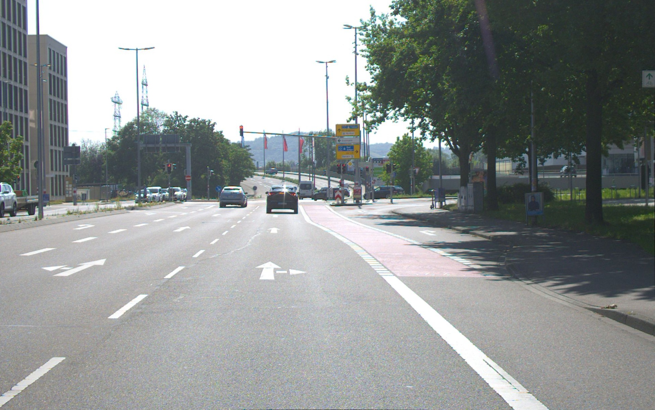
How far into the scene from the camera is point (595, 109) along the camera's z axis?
41.4m

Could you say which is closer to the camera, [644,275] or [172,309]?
[172,309]

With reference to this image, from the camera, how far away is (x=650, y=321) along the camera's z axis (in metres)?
12.4

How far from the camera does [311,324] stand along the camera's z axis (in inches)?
509

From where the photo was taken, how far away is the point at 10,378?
918 cm

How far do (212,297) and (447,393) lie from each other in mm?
7759

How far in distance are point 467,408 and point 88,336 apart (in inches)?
197

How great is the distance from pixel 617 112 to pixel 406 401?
34418mm

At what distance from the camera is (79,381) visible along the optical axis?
9.15 m

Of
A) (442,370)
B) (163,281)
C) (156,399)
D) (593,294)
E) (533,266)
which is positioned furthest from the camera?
(533,266)

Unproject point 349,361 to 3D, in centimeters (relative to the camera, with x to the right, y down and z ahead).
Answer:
(21, 139, 1015)

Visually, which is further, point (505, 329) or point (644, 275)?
point (644, 275)

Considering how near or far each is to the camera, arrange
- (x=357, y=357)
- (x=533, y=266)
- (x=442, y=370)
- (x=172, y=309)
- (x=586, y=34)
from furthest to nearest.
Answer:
(x=586, y=34) → (x=533, y=266) → (x=172, y=309) → (x=357, y=357) → (x=442, y=370)

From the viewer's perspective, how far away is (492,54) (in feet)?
120

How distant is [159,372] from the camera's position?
954 centimetres

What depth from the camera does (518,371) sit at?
9664mm

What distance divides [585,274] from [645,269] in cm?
114

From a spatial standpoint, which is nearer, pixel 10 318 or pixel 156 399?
pixel 156 399

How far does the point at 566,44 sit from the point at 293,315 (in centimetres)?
2060

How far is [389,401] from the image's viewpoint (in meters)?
8.33

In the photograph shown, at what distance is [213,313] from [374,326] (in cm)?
232

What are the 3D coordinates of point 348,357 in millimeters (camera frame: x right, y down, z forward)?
(209, 1399, 10537)

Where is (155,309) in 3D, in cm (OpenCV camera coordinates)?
(-210, 134, 1450)
